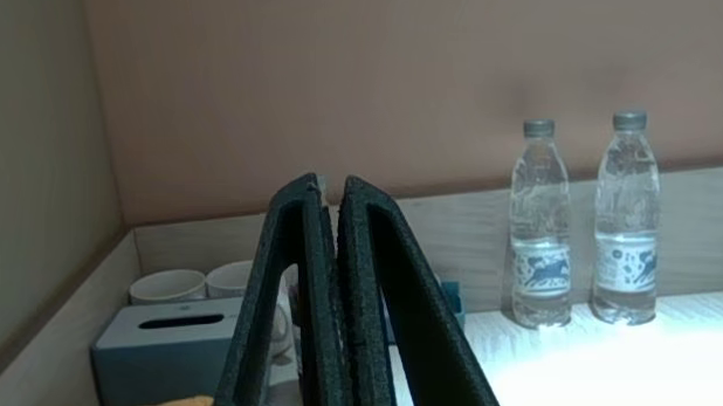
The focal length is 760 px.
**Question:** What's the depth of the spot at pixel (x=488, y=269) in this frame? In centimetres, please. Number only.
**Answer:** 92.2

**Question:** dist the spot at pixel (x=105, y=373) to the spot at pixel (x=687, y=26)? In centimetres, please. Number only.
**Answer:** 71.7

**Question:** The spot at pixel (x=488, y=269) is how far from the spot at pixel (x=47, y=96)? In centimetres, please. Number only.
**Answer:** 53.1

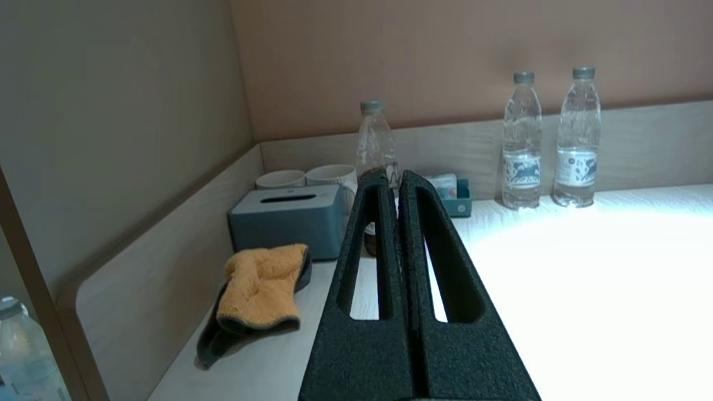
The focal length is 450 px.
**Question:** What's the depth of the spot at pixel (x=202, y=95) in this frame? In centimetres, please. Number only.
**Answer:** 65.1

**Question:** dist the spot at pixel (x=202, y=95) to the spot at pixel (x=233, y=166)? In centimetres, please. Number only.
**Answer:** 11.9

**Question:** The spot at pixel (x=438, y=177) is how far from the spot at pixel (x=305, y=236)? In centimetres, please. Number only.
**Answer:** 27.9

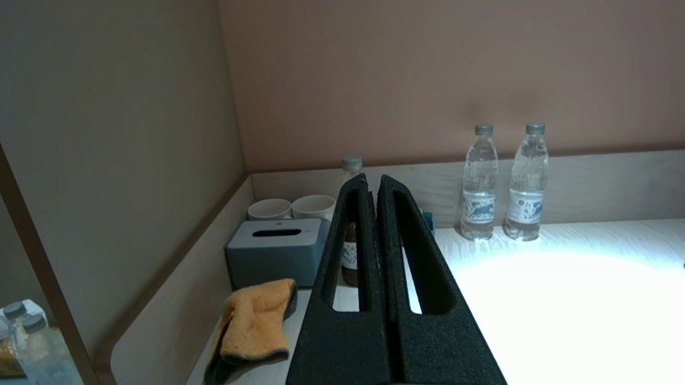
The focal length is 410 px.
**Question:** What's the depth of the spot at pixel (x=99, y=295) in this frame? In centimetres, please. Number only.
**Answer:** 41.3

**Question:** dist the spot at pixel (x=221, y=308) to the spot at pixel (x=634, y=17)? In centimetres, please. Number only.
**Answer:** 88.3

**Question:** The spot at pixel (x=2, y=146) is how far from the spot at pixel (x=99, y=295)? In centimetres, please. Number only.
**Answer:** 17.5

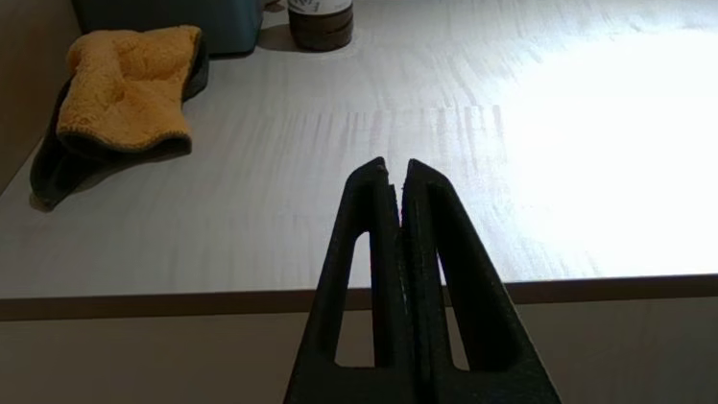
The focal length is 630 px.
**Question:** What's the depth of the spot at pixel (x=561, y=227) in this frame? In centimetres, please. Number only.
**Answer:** 40.9

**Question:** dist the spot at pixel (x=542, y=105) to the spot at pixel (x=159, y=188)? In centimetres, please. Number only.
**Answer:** 31.5

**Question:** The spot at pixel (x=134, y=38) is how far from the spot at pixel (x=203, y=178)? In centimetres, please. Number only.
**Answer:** 13.4

